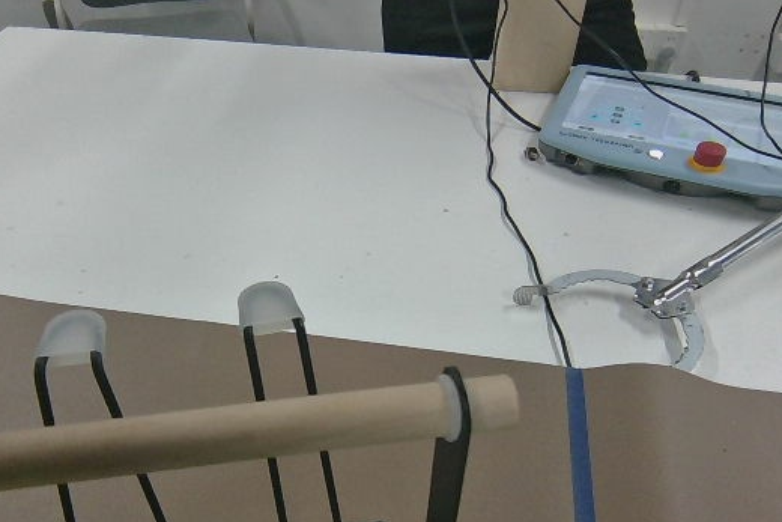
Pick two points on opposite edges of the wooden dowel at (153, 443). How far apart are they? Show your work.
Physical size ≈ 1.3 cm
Edge pixels: (150, 415), (157, 470)
Apparent size = √((157 − 150)² + (470 − 415)²) = 55 px
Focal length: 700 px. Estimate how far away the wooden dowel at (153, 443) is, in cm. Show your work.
Depth = focal length × physical size ÷ apparent size = 700 × 1.3 ÷ 55 = 16.5 cm
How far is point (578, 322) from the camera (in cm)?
61.1
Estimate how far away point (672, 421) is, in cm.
39.7
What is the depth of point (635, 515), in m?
0.356
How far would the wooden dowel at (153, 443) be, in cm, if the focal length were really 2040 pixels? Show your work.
Depth = focal length × physical size ÷ apparent size = 2040 × 1.3 ÷ 55 = 48.2 cm
